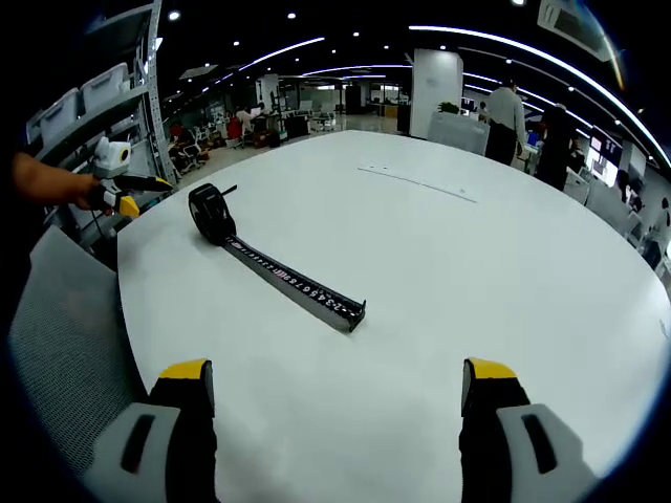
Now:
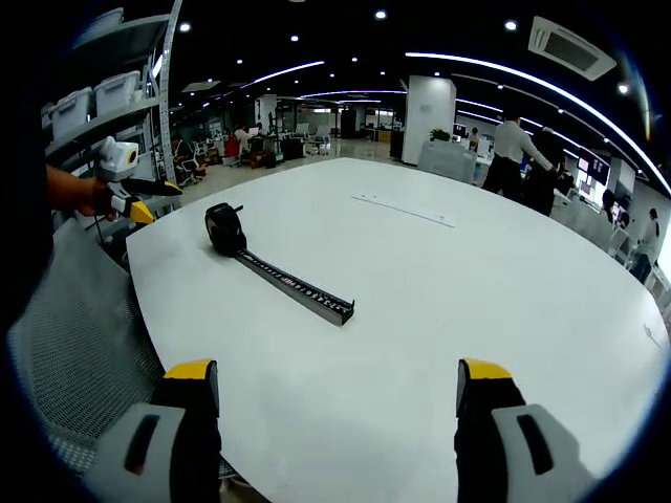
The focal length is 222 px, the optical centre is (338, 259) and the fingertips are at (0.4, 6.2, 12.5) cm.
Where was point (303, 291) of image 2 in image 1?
[299, 288]
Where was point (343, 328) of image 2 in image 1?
[351, 336]
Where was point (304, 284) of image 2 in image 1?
[301, 278]
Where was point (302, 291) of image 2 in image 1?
[298, 287]
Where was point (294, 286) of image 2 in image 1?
[288, 281]
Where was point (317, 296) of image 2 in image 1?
[317, 293]
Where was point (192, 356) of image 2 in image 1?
[185, 357]
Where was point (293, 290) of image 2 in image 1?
[287, 286]
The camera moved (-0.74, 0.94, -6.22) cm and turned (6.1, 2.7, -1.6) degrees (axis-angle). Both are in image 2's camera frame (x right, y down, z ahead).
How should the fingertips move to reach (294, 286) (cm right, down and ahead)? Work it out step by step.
Same point in image 1: (288, 281)
Lens distortion: small
Without the rotation = (288, 281) rotated by (-6.1, -2.7, 1.6) degrees = (275, 304)
Disparity in x = 275 - 294 = -19 px
Pixels from centre = 275 - 338 = -63 px
Depth = (focal length * move right - pixels from centre * move ahead) / disparity = (222 * (-0.74) - (-63) * (-6.22)) / (-19) = (-164.28 - 391.86) / (-19) = -556.14 / (-19) = 29.3 cm
Right of the camera ≈ -6.0 cm
Down from the camera ≈ 3.6 cm
From the fingertips = (right, down, depth) - fingertips = (-6.0, 3.6, 29.3) - (0.4, 6.2, 12.5) = (-6.4, -2.6, 16.8) cm
Is that point where the fingertips would close? no
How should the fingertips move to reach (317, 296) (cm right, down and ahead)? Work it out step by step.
Same point in image 1: (317, 293)
Lens distortion: small
Without the rotation = (317, 293) rotated by (-6.1, -2.7, 1.6) degrees = (304, 317)
Disparity in y = 317 - 296 = 21 px
Pixels from centre = 317 - 259 = 58 px
Depth = (focal length * move down - pixels from centre * move ahead) / disparity = (222 * 0.94 - 58 * (-6.22)) / 21 = (208.68 - (-360.76)) / 21 = 569.44 / 21 = 27.1 cm
Right of the camera = (x - centre x) * depth / focal length = (317 - 338) * 27.1 / 222 = -2.6 cm
Down from the camera = (y - centre y) * depth / focal length = (296 - 259) * 27.1 / 222 = 4.5 cm
From the fingertips = (right, down, depth) - fingertips = (-2.6, 4.5, 27.1) - (0.4, 6.2, 12.5) = (-3.0, -1.7, 14.6) cm
Is that point where the fingertips would close? no
